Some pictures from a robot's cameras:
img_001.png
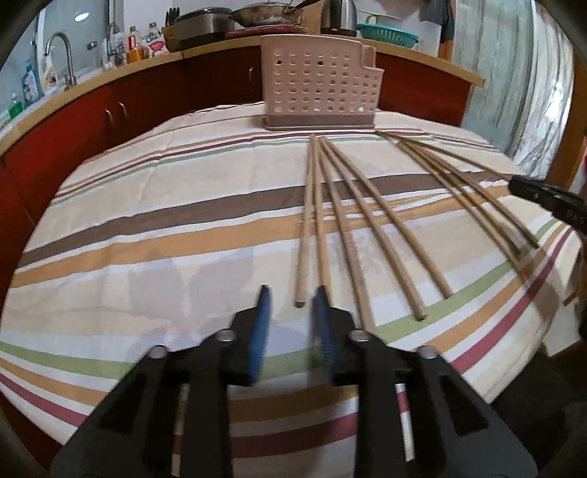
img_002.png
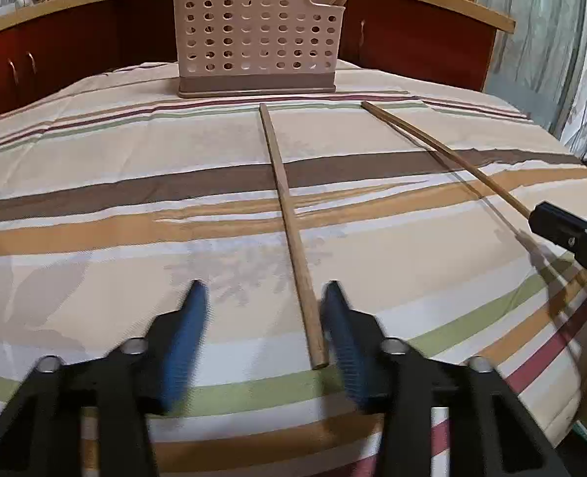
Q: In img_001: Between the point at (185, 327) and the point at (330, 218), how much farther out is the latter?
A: About 6.5 centimetres
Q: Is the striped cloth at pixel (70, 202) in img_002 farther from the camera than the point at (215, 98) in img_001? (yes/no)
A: No
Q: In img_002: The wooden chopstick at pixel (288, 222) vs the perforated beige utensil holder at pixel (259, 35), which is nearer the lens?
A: The wooden chopstick
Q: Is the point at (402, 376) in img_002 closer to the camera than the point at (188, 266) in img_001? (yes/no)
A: Yes
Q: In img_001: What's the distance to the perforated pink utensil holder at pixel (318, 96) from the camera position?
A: About 27.8 centimetres
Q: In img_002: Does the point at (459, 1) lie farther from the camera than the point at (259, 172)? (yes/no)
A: Yes
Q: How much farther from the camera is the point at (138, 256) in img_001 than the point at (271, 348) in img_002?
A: 3.1 centimetres
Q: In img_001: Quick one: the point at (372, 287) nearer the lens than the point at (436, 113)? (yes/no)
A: Yes
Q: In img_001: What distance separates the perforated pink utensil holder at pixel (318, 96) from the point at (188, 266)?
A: About 28.1 centimetres
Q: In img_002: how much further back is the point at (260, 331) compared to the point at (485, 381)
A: About 5.7 centimetres
